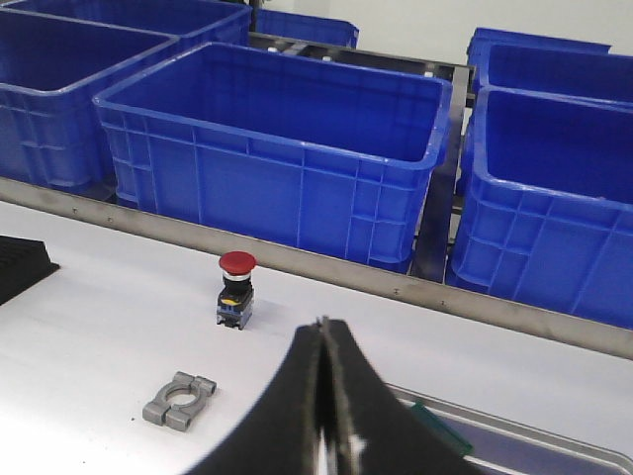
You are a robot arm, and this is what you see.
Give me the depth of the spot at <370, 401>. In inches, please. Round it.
3
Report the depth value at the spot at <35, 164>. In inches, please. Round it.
27
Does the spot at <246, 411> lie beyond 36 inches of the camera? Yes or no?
no
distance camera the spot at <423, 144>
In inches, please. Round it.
32
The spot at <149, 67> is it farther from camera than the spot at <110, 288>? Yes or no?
yes
